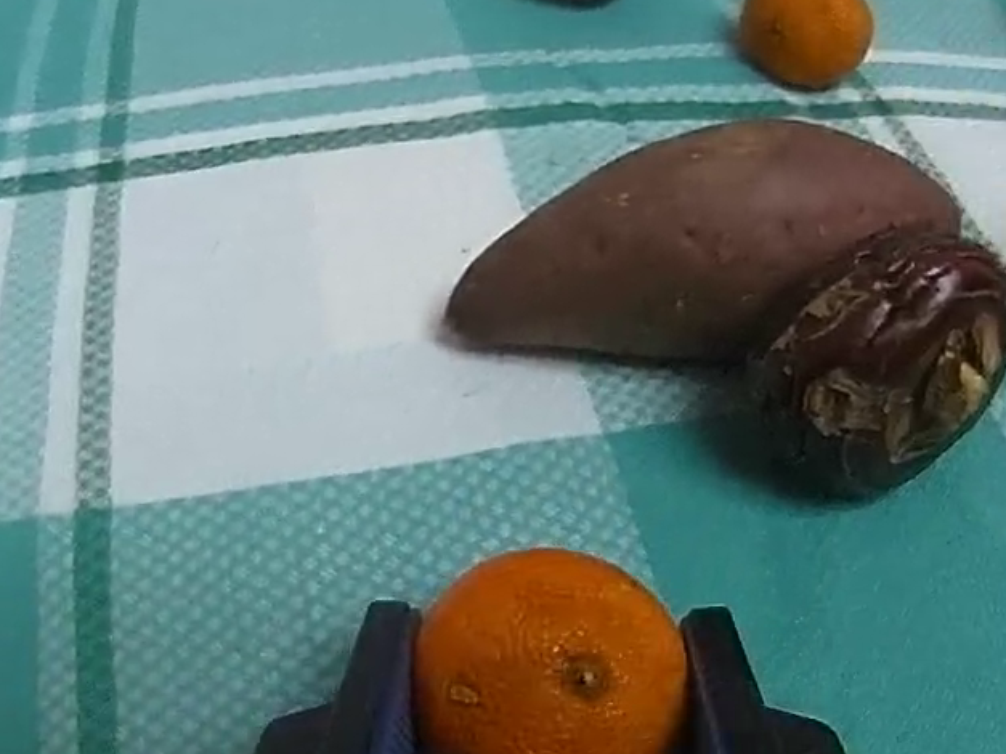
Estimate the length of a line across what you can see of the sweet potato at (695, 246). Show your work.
Physical size: about 6.6 cm
Edge pixels: (526, 347), (869, 144)
Size in pixels = sqrt((869 - 526)^2 + (347 - 144)^2) = 399 px
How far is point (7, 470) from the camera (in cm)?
14.0
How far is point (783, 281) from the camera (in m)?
0.143
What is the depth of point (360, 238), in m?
0.177
